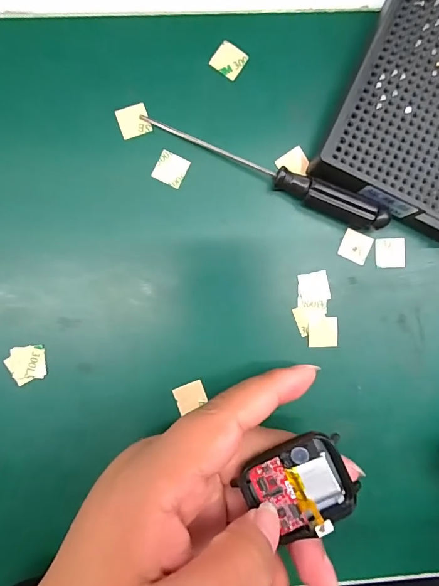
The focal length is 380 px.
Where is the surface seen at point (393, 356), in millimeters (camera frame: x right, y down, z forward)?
(92, 33, 201)

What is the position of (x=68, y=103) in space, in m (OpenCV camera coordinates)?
(-0.077, -0.097, 0.194)

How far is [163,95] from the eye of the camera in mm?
195

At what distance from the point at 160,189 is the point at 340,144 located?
0.092 meters

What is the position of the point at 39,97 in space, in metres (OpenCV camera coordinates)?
(-0.092, -0.100, 0.195)

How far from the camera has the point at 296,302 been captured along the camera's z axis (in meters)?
0.197

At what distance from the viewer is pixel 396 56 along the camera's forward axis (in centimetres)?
18.7

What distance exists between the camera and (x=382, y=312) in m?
0.200

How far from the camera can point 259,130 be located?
0.198 meters

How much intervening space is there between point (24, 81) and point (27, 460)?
19.2 centimetres

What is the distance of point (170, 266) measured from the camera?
0.639 ft

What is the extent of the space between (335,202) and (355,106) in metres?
0.048

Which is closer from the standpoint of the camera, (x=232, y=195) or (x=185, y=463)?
(x=185, y=463)

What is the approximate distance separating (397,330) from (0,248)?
20.9 cm

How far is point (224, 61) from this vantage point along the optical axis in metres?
0.196

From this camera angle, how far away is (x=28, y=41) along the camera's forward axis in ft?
0.634

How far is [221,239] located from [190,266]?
0.84 inches

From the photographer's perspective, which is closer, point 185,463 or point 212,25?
point 185,463

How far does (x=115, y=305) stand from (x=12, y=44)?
0.142 metres

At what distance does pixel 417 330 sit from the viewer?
0.201m

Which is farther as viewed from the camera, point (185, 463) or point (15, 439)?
point (15, 439)
